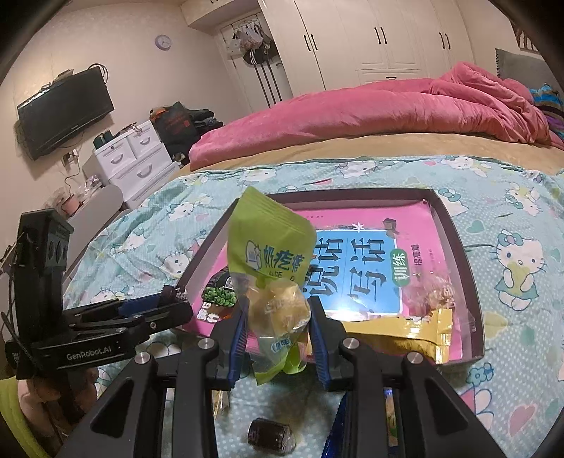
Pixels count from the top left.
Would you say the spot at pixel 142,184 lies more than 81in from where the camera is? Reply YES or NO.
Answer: NO.
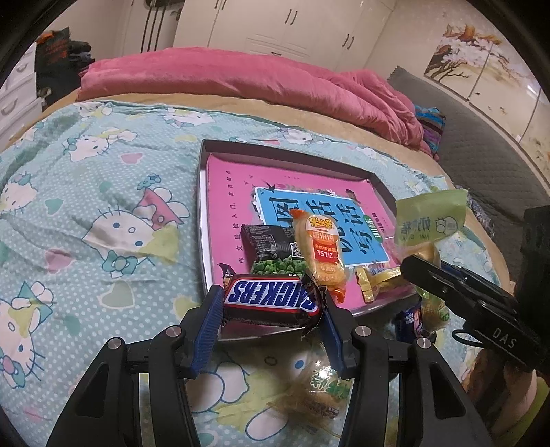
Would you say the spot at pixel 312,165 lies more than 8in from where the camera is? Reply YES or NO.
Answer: YES.
